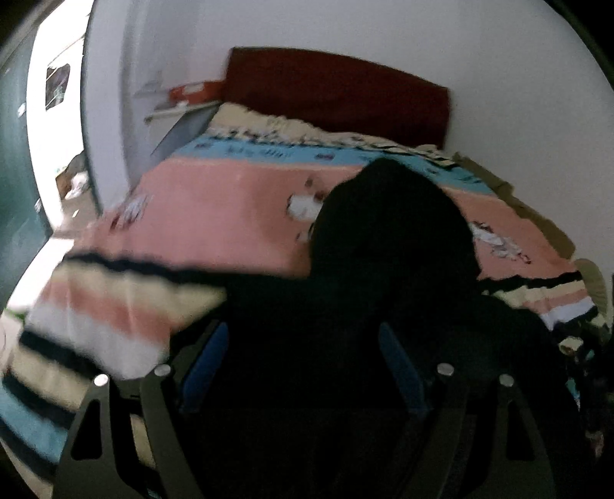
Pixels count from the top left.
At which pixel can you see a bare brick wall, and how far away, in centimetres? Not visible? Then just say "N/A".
N/A

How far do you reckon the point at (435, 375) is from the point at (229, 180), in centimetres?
59.8 cm

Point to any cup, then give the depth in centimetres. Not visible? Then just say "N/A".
N/A

